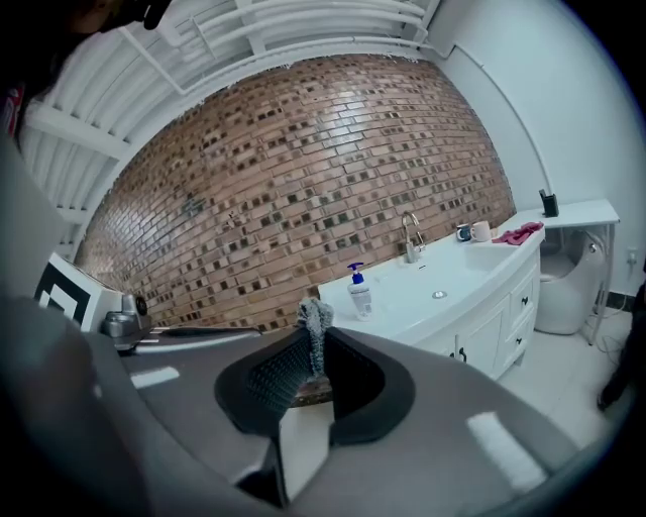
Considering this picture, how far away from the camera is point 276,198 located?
29.35 inches

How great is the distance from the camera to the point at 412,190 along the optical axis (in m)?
0.741

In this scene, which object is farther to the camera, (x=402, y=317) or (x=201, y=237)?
(x=201, y=237)

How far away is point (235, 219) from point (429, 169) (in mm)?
1159

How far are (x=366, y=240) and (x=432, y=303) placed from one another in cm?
42.3

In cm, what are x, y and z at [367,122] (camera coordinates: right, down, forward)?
(28.4, -77.9, 71.6)

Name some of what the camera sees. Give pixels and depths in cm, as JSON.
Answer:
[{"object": "small grey frayed tuft", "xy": [315, 317], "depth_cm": 10.4}]

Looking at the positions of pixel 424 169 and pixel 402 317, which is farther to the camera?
pixel 424 169

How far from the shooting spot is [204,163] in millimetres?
730

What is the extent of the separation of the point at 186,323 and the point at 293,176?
1.169 m

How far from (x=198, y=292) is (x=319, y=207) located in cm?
87.7

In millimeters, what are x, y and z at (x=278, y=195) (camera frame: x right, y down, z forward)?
(-216, -303, 745)

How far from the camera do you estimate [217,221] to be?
75.1 centimetres

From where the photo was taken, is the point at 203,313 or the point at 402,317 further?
the point at 203,313

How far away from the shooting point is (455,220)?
749mm

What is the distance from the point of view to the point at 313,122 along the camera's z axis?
718 millimetres

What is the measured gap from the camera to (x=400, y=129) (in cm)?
71.7

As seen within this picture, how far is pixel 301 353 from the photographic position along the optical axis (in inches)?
3.43
